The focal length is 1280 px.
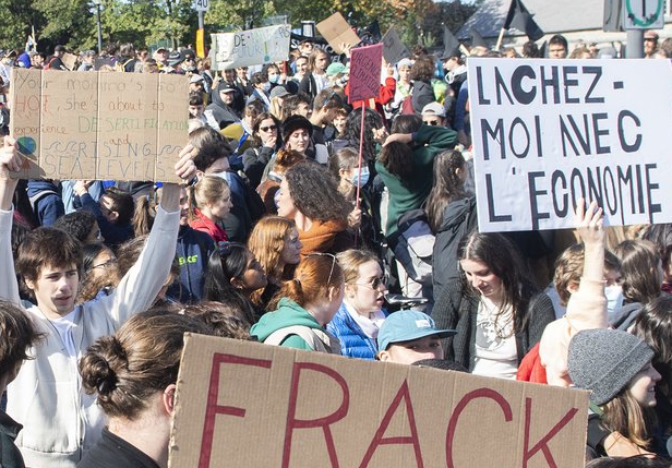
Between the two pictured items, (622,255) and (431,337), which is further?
(622,255)

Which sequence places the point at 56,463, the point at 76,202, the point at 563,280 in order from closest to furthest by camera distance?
the point at 56,463 → the point at 563,280 → the point at 76,202

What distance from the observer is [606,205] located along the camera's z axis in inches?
235

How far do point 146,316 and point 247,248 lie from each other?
3627 millimetres

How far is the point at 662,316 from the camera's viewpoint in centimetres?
477

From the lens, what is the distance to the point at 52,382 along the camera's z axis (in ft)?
15.4

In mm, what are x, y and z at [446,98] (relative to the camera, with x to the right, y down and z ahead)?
(1397, -1701, 16404)

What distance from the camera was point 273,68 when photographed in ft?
82.6

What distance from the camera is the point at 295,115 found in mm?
11823

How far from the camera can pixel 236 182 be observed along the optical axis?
946 cm

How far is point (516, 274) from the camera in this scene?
19.7 feet

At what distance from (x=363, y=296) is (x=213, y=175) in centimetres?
242

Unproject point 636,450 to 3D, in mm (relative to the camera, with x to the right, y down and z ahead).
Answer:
(951, 684, 4038)

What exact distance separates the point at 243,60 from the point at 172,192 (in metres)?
16.4

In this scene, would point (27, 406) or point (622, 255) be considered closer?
point (27, 406)

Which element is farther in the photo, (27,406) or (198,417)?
(27,406)

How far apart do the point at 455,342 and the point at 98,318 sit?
1.94 metres

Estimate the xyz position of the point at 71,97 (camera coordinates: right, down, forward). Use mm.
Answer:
(-1377, -707, 6684)

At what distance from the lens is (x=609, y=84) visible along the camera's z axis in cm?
612

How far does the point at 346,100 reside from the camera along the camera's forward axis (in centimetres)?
1560

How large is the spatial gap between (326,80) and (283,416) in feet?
63.3

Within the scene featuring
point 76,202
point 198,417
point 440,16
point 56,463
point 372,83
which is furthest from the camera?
point 440,16

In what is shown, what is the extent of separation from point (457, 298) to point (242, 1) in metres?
49.9
